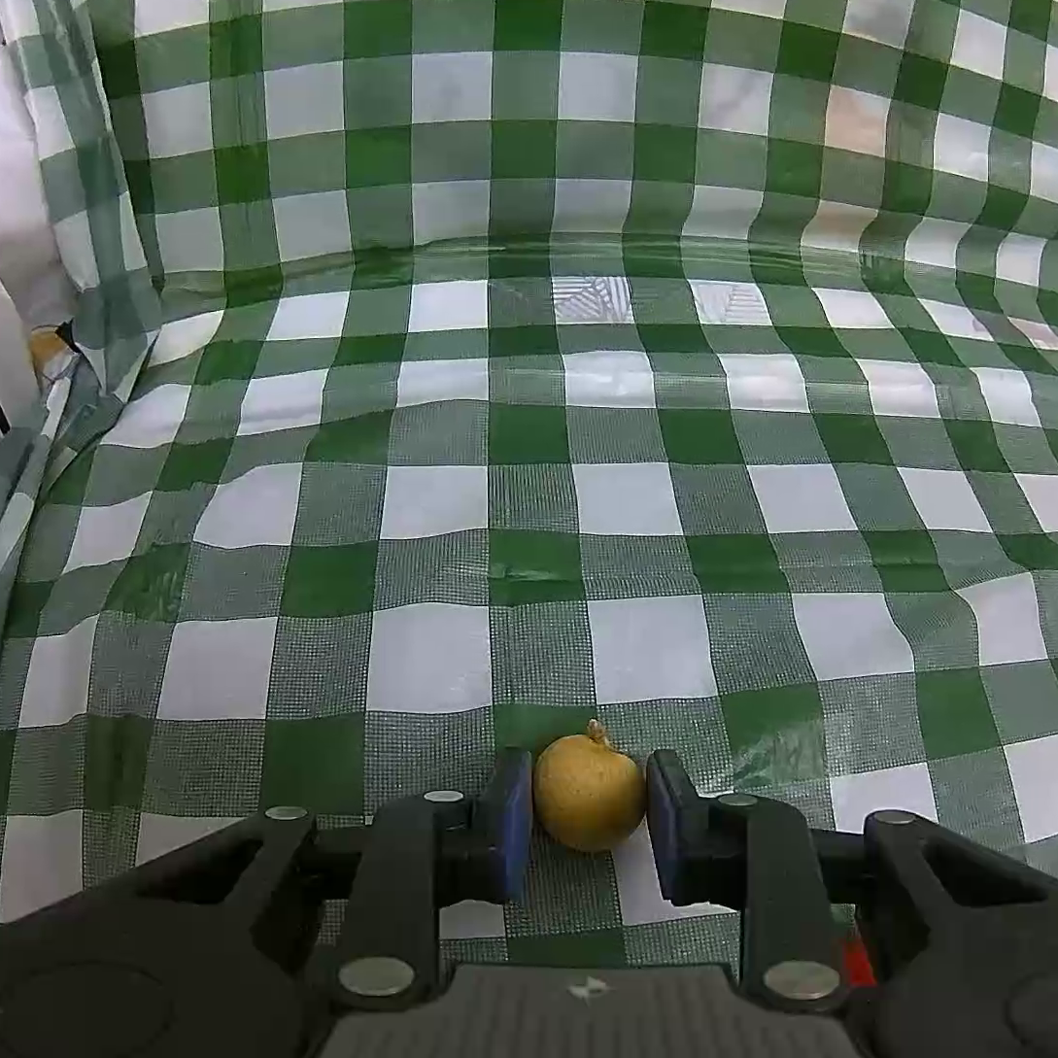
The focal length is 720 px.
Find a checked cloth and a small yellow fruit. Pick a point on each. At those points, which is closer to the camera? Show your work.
Checked cloth: pixel (614, 488), depth ≈ 23.5 cm
Small yellow fruit: pixel (590, 796), depth ≈ 13.7 cm
Depths: 13.7 < 23.5
Answer: small yellow fruit
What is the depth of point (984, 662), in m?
0.207
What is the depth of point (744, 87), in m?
0.257
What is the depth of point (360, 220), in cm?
27.4
